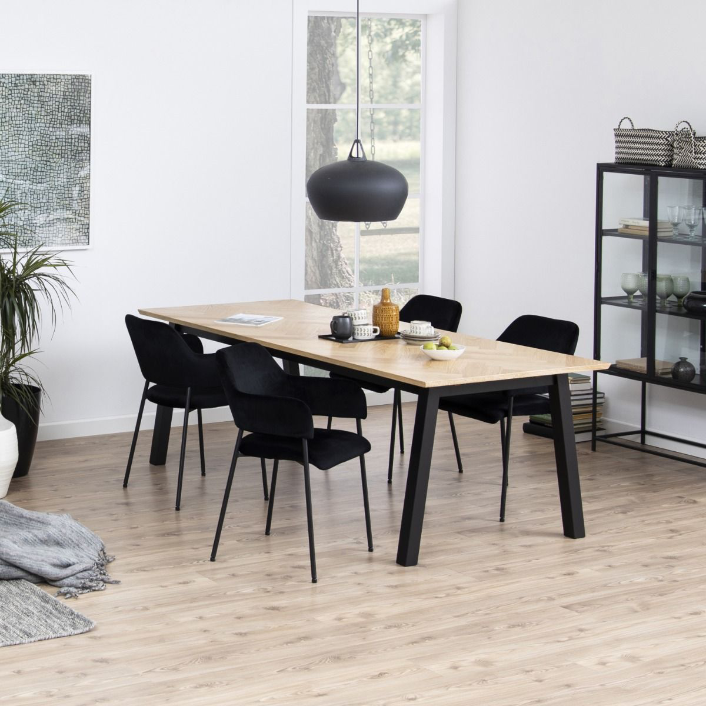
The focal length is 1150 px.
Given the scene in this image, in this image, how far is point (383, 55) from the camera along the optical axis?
301 inches

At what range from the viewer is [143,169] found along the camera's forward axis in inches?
267

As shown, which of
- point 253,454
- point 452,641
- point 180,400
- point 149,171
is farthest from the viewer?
point 149,171

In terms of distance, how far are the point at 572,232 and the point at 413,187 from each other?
4.48 feet

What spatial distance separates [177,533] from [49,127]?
268 centimetres

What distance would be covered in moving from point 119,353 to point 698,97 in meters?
3.58

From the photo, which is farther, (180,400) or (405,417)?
(405,417)

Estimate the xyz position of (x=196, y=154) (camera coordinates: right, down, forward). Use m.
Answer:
(-0.94, -1.19, 6.93)

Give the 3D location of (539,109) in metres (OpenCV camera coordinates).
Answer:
(1.16, -1.52, 7.19)

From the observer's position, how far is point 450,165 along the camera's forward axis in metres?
7.85

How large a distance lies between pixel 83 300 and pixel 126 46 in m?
1.48

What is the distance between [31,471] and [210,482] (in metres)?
0.98

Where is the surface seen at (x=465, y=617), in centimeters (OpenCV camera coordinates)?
(40, 93, 407)

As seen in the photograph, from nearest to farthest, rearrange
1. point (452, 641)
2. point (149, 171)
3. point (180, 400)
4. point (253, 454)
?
point (452, 641)
point (253, 454)
point (180, 400)
point (149, 171)

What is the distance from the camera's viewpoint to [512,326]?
5.87m

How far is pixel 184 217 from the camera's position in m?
6.95

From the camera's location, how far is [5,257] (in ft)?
21.2

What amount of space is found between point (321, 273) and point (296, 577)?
3.43 m

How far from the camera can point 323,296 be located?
7613mm

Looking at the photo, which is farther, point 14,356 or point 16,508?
point 14,356

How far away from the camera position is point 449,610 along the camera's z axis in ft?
13.6

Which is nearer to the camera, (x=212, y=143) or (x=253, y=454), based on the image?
(x=253, y=454)

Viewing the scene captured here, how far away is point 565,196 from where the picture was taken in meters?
7.06
